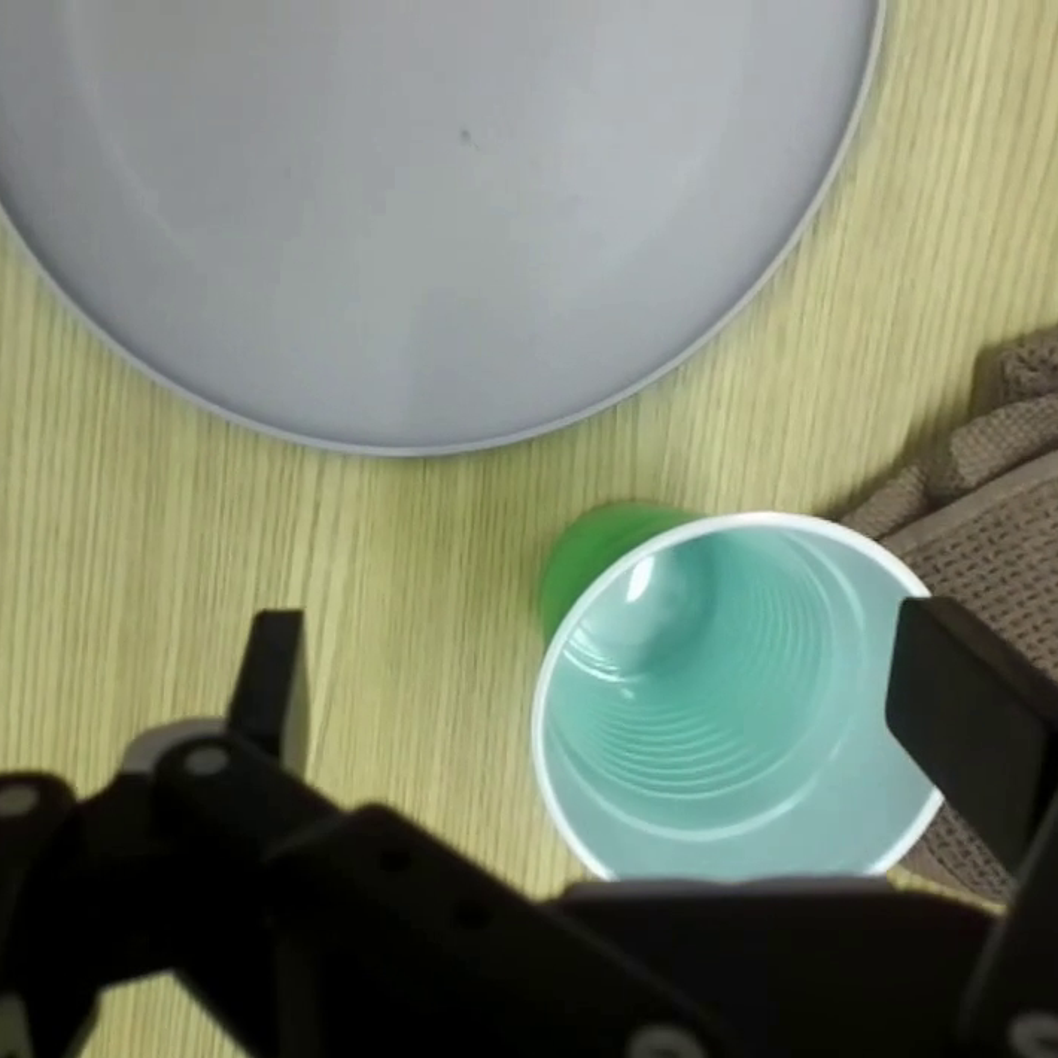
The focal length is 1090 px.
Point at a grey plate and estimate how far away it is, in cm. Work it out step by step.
Location: (403, 213)
Opposite edges: (12, 227), (800, 227)
Span in the image = 800 - 12 = 788 px
Real span ≈ 23.2 cm
Distance = focal length * real span / span in the image = 1090 * 23.2 / 788 = 32.1 cm
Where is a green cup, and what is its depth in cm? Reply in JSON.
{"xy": [726, 772], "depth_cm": 31.3}
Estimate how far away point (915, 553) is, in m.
0.34
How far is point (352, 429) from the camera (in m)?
0.34
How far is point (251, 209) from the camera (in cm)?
32.4
